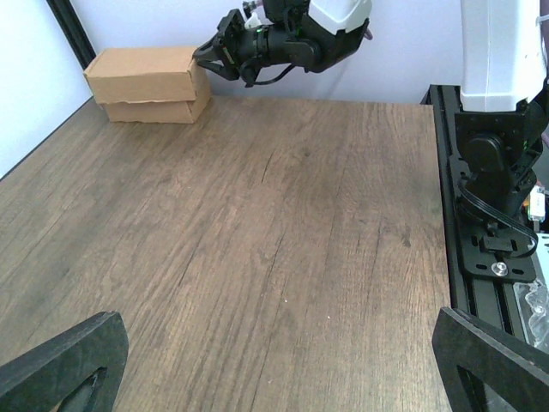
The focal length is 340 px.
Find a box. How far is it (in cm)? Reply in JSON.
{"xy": [149, 85], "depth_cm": 57.6}
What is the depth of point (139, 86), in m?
0.577
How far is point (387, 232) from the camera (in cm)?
41.8
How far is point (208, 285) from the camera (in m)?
0.392
